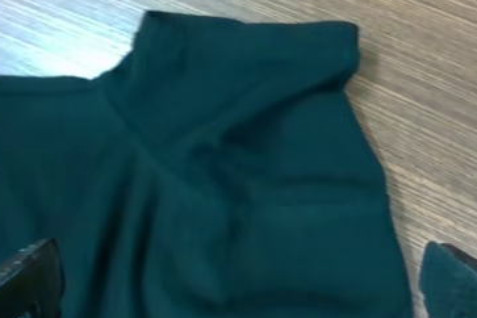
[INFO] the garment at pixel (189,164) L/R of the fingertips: Left.
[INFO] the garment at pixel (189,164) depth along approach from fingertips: 6in.
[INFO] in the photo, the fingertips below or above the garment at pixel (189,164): Below.
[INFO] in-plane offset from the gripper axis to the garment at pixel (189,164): Left 1in and down 3in.
